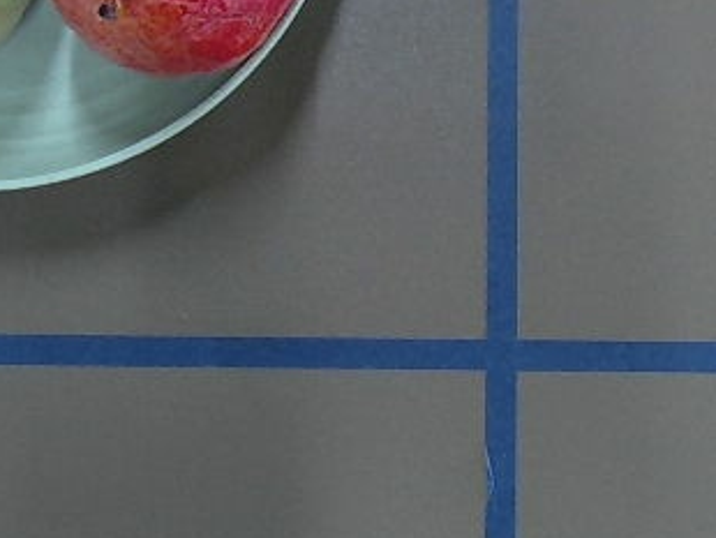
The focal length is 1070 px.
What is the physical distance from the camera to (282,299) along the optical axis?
349 mm

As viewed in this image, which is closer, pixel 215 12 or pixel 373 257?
pixel 215 12

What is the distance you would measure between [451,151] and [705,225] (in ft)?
0.28

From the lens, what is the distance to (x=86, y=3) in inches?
10.75

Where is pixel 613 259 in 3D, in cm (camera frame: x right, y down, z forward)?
(8.3, -0.3, 34.8)

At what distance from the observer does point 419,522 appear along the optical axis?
0.34 metres

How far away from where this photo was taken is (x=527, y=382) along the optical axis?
1.131 ft

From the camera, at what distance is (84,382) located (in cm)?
34.7

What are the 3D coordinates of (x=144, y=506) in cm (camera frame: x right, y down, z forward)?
(-6.9, 7.7, 34.2)

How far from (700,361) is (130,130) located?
197 mm

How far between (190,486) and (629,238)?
0.16 meters

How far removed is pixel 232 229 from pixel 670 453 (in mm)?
160

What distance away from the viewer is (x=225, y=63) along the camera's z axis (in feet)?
1.00

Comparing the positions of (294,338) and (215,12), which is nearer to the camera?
(215,12)

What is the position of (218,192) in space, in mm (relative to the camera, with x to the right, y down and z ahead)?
(-46, -25, 352)

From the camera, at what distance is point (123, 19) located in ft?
0.91

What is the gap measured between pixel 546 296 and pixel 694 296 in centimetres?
4.8

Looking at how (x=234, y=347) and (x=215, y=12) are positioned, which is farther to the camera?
(x=234, y=347)

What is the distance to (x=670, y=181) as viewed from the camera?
1.150 feet

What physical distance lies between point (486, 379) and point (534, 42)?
113 mm

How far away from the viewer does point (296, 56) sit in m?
0.36
